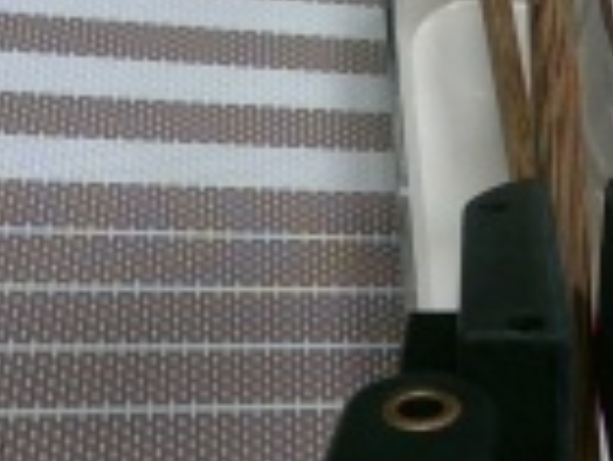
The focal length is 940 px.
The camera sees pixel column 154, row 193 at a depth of 20.8 cm.
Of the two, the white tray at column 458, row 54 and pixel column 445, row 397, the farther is the white tray at column 458, row 54.
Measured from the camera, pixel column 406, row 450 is 6.7 cm away.
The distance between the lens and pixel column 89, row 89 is 22.0 cm.
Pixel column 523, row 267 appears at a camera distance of 8.6 cm.
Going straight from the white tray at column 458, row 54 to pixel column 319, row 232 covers 6.2 cm.
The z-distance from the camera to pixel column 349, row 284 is 20.1 cm.
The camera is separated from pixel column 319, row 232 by 20.6 cm.
